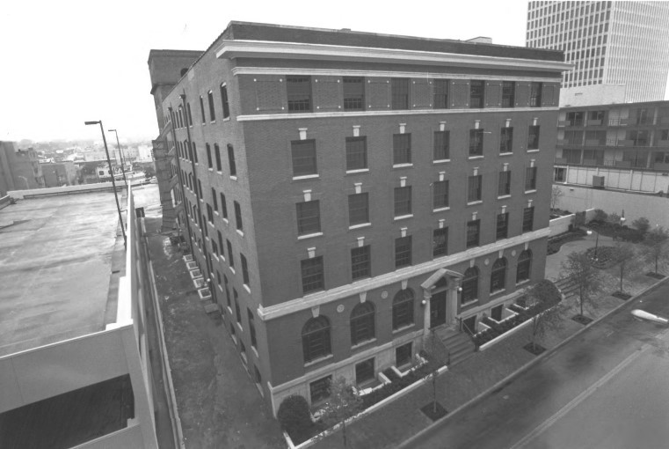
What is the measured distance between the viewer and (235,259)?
27797mm

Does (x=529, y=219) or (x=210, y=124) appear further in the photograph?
(x=529, y=219)

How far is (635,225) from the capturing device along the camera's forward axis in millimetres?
55406

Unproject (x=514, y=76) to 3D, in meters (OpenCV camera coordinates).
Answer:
(14.89, -12.24, 30.94)

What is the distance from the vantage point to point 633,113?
2457 inches

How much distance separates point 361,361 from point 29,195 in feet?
203

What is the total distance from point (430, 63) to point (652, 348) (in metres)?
28.6

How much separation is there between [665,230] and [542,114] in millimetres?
35603

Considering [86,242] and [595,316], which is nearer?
[86,242]

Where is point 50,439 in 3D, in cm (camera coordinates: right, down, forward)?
(-1294, 980, 1706)

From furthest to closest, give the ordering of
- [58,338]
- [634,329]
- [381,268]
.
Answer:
[634,329] → [381,268] → [58,338]

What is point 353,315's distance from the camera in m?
26.8

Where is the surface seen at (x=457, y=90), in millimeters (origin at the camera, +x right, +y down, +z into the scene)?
(9225, -10049, 28062)

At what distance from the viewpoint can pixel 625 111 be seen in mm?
63312

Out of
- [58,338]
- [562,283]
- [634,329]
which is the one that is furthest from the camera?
[562,283]

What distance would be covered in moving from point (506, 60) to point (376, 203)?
1579cm

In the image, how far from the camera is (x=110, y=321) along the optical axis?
16891 millimetres

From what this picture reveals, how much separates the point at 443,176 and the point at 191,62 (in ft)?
149

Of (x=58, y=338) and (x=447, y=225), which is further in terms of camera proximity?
(x=447, y=225)

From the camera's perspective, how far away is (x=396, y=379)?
91.4 ft

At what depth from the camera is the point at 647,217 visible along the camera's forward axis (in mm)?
55812

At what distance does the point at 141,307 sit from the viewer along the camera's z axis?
2614 centimetres

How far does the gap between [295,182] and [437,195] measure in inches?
483
